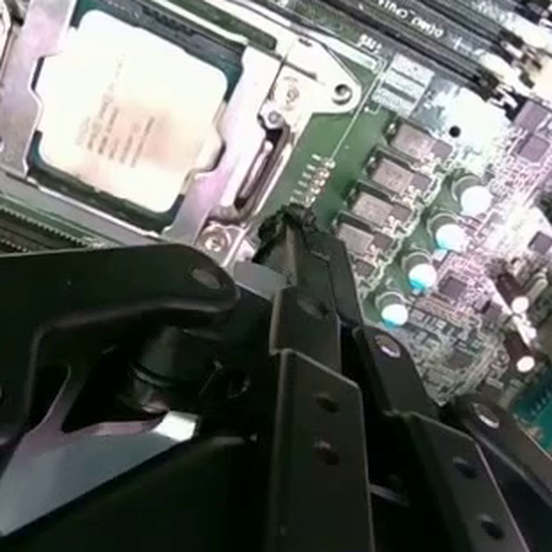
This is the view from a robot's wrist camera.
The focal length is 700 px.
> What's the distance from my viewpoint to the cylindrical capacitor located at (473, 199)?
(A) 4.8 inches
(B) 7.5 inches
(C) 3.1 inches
(B)
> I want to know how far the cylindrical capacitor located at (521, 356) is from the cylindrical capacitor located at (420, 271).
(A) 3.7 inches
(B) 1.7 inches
(B)
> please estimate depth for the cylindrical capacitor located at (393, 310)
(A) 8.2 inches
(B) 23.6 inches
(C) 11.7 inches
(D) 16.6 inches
(A)
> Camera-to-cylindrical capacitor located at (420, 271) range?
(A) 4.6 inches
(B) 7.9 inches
(B)
